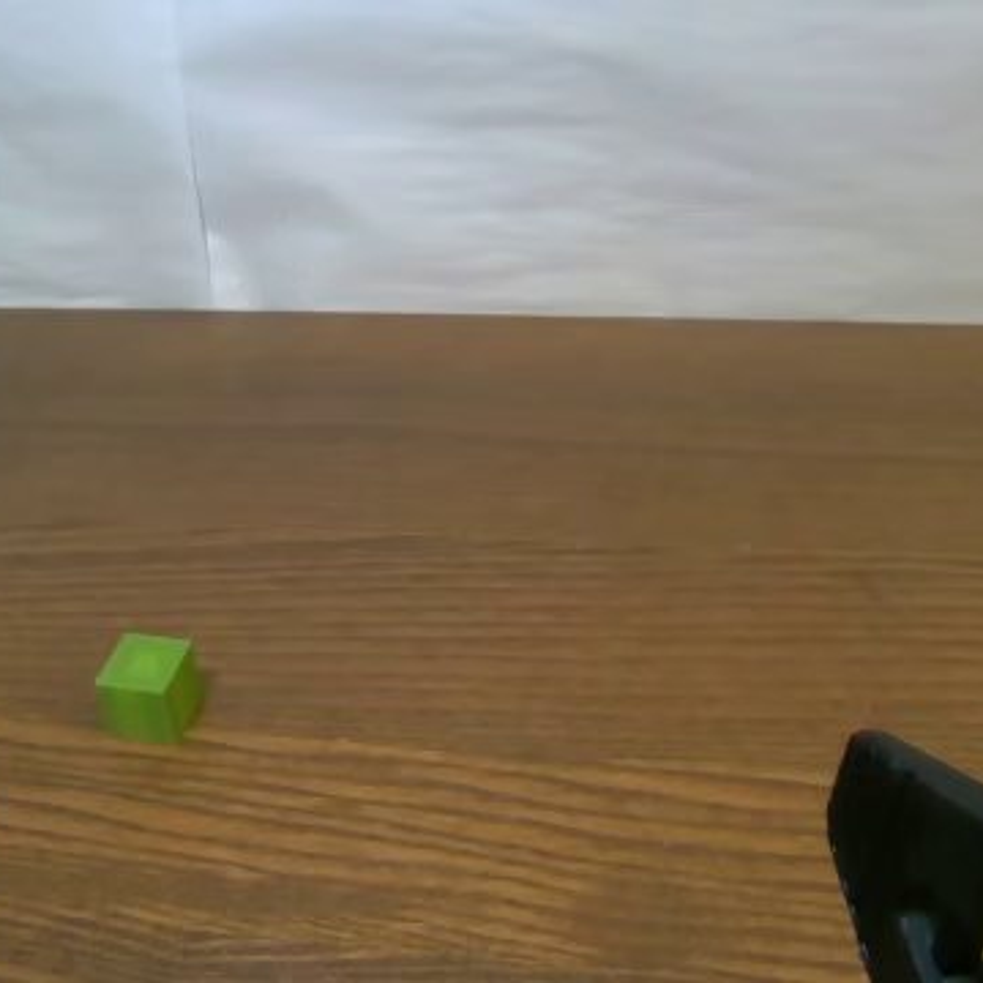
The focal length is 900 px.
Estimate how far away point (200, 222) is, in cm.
62.3
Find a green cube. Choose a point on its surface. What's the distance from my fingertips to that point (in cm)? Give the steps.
Where the fingertips would meet: at (400, 775), depth ≈ 9.9 cm
Green cube: at (148, 686), depth ≈ 31.3 cm
Forward = object depth − fingertip depth = 31.3 − 9.9 = 21.4 cm
Right of the fingertips ≈ -8.8 cm
Down from the fingertips ≈ 3.5 cm
Straight-line distance = √(forward² + right² + down²) = √(21.4² + (-8.8)² + 3.5²) = 23.4 cm
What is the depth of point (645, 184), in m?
0.572
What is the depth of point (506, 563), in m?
0.402
